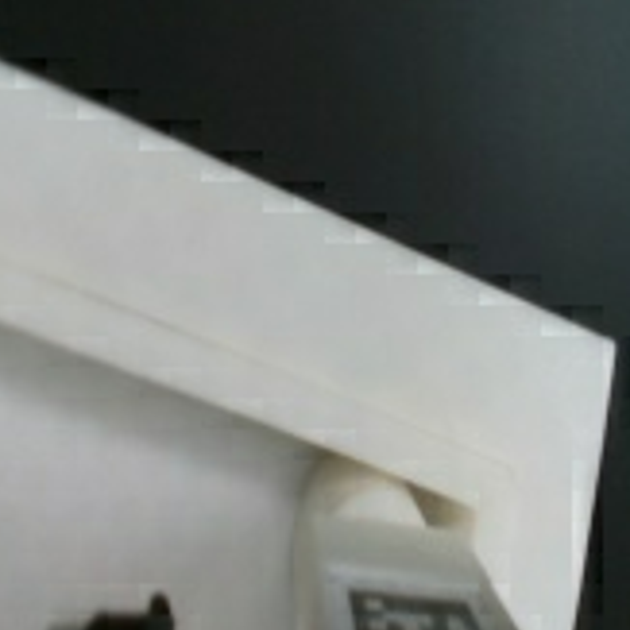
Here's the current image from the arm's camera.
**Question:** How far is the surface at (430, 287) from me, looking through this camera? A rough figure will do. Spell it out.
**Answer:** One hundred twenty-four millimetres

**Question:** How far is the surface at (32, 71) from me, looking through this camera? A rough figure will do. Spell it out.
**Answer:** One hundred forty-two millimetres

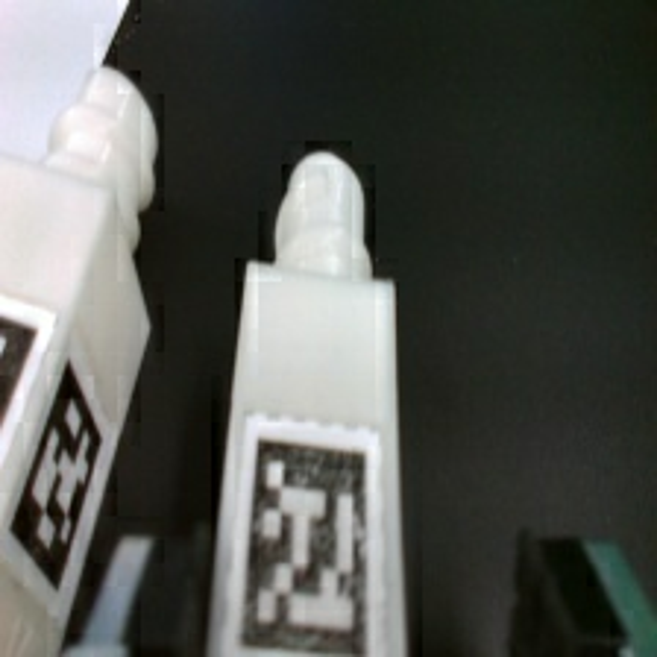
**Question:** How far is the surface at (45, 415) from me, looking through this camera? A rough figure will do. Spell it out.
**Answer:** Eighty-two millimetres

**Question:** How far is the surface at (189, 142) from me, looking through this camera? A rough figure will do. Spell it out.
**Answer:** One hundred forty-three millimetres

